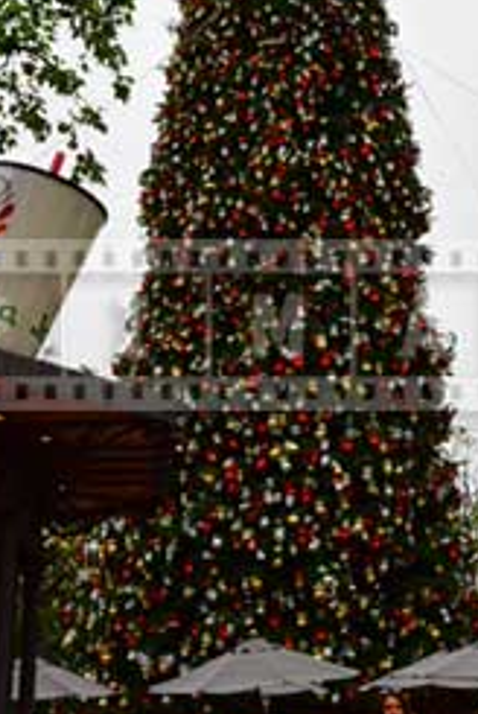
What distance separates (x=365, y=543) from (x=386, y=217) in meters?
5.63

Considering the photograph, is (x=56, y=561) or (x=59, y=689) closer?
(x=59, y=689)

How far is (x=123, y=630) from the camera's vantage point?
20.6 metres

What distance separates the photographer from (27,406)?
559 centimetres

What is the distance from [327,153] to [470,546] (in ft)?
22.7

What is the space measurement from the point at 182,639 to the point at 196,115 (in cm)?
882

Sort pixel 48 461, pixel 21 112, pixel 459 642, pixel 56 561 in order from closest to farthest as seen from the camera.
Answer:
pixel 48 461 → pixel 21 112 → pixel 459 642 → pixel 56 561

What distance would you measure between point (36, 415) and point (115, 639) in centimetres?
1518

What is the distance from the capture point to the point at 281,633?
65.1ft

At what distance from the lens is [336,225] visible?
2181 cm

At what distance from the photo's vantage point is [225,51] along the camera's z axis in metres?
23.1

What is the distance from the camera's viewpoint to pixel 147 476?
762 cm

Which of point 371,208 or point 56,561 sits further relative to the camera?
point 56,561

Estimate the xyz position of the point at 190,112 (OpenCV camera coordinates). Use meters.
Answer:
(-0.82, -4.23, 23.10)

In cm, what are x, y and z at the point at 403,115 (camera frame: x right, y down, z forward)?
(291, -428, 2336)

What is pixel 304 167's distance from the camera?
22141 mm

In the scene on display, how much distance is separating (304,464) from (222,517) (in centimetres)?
149

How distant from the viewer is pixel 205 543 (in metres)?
20.4

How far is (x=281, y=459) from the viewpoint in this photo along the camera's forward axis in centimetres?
2050

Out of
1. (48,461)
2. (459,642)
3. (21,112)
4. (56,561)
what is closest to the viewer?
(48,461)

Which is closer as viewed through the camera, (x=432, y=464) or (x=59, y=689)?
(x=59, y=689)

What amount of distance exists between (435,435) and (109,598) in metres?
5.93

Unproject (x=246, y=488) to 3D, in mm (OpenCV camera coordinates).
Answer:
(123, 1991, 20481)
